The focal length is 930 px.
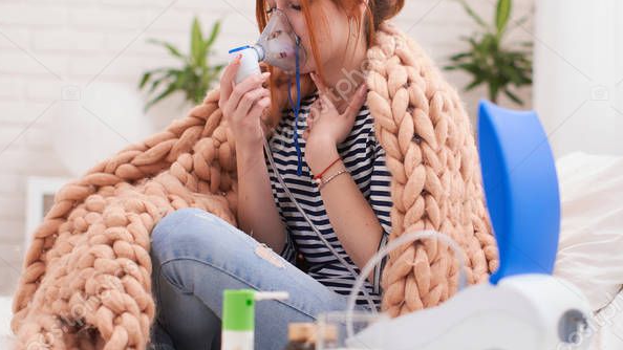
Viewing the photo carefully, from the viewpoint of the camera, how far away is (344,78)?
1794 mm

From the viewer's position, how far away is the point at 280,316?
144 cm

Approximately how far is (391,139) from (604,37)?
5.03 ft

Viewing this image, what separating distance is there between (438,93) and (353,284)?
0.38 m

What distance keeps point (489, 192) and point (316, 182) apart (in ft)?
2.03

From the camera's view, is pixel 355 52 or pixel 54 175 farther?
pixel 54 175

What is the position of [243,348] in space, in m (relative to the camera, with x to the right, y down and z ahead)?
(-0.08, 0.21, 1.11)

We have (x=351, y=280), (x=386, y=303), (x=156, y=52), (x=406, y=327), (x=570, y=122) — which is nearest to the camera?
(x=406, y=327)

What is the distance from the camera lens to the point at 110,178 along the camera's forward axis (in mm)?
1753

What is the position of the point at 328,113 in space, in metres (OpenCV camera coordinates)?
(0.03, -0.11, 1.72)

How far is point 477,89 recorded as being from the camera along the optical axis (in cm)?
371

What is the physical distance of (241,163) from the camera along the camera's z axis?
1755mm

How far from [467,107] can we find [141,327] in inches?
99.7

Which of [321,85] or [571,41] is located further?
[571,41]

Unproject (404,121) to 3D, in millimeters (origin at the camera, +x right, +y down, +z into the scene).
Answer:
(149, -87, 1503)

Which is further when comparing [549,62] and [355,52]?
[549,62]

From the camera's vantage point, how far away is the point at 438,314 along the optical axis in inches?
41.5

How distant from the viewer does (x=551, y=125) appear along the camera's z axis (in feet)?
10.2

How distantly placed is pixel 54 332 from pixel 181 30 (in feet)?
7.56

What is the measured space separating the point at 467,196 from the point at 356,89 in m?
0.34

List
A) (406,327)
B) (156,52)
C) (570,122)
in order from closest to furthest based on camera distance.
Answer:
(406,327) → (570,122) → (156,52)

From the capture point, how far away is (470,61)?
3.70 meters

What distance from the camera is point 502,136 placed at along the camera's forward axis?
111cm
